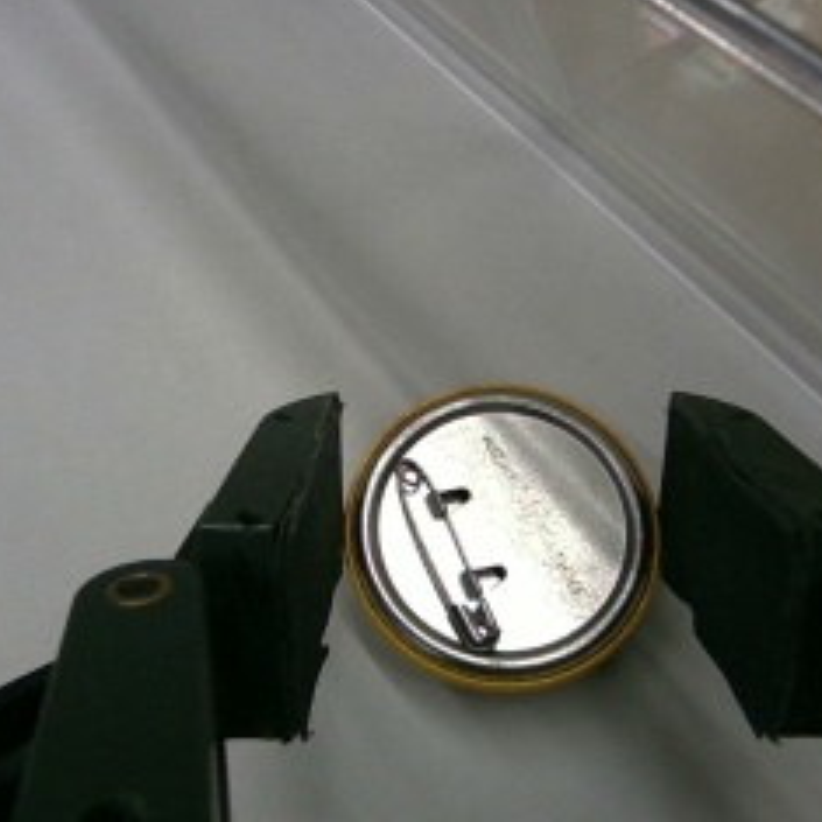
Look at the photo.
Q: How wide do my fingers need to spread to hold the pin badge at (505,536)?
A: 36 mm
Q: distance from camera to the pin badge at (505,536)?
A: 88 mm
